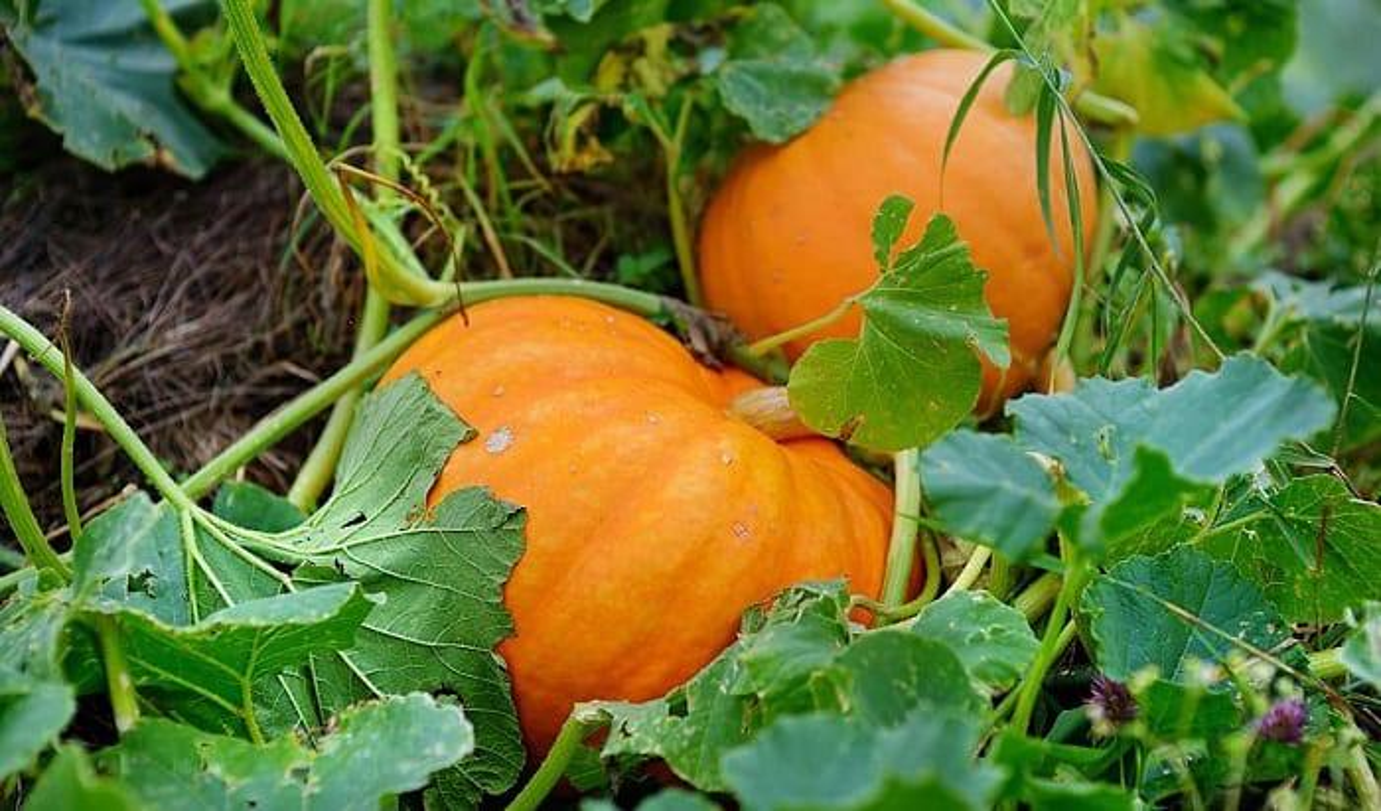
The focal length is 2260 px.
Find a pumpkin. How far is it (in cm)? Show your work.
Pixel: (634, 498)
Edges: (436, 328), (874, 592)
Apparent size = √((874 − 436)² + (592 − 328)²) = 511 px
Real size ≈ 30.3 cm
Distance from the camera = focal length × real size / apparent size = 2260 × 30.3 / 511 = 134.0 cm
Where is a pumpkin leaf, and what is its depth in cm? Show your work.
Pixel: (786, 687)
Edges: (608, 735), (951, 648)
Apparent size = √((951 − 608)² + (735 − 648)²) = 354 px
Real size ≈ 18.3 cm
Distance from the camera = focal length × real size / apparent size = 2260 × 18.3 / 354 = 116.8 cm
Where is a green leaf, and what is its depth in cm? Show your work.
Pixel: (1162, 439)
Edges: (1024, 446), (1328, 399)
Apparent size = √((1328 − 1024)² + (446 − 399)²) = 308 px
Real size ≈ 14.8 cm
Distance from the camera = focal length × real size / apparent size = 2260 × 14.8 / 308 = 108.6 cm
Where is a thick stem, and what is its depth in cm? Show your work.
Pixel: (681, 208)
Edges: (681, 103), (691, 304)
Apparent size = √((691 − 681)² + (304 − 103)²) = 201 px
Real size ≈ 14.7 cm
Distance from the camera = focal length × real size / apparent size = 2260 × 14.7 / 201 = 165.3 cm
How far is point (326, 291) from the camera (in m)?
1.660
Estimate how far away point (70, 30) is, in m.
1.685
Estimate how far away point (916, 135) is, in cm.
154.0
